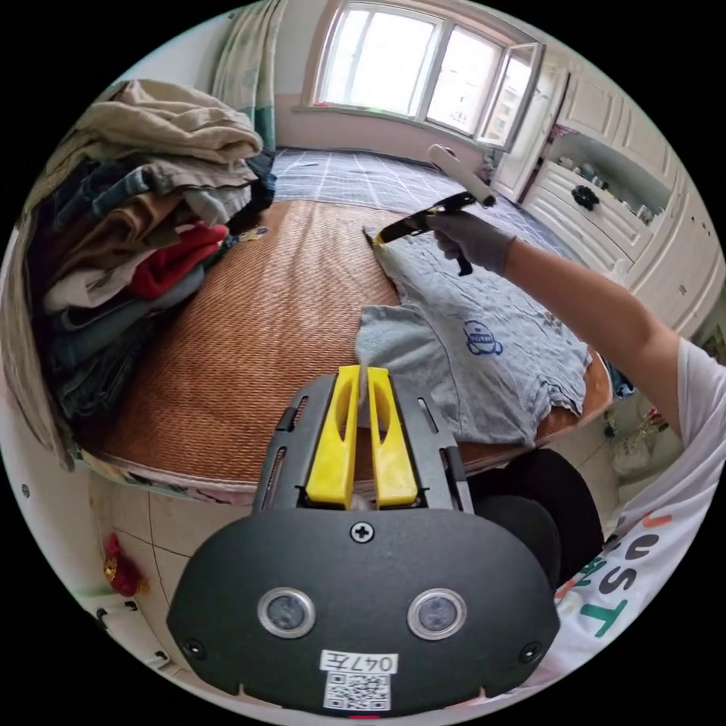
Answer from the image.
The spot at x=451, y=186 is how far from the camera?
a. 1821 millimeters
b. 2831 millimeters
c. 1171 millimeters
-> a.
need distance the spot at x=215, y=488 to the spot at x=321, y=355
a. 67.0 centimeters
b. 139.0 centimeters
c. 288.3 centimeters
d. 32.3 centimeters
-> d.
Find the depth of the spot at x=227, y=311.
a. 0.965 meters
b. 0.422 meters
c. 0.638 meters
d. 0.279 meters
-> b.
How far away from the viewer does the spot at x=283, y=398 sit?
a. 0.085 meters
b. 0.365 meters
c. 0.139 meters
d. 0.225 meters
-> b.
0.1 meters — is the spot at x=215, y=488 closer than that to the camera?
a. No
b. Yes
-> a.
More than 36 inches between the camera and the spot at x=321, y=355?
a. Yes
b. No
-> b.
